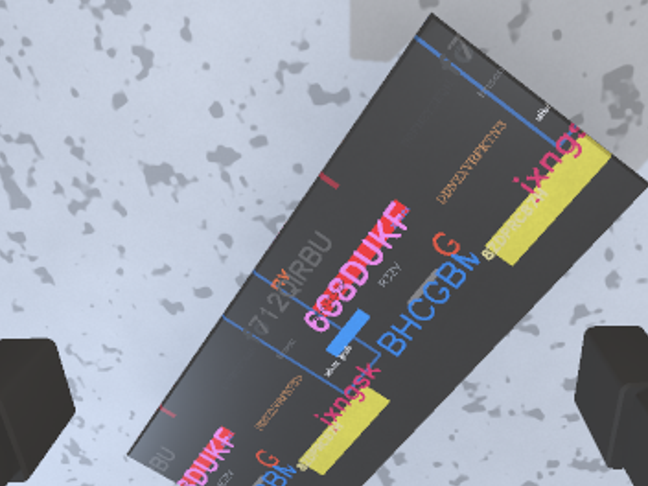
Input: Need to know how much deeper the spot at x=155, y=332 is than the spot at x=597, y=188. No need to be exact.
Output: 2 inches.
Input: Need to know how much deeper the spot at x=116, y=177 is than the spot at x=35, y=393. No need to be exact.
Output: 2 inches.
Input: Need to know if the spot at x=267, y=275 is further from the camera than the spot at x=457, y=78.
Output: Yes.
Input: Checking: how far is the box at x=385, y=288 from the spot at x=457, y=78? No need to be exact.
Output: 2 inches.
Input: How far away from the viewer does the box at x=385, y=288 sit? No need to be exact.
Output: 5 inches.
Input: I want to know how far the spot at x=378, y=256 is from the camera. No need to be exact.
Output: 5 inches.
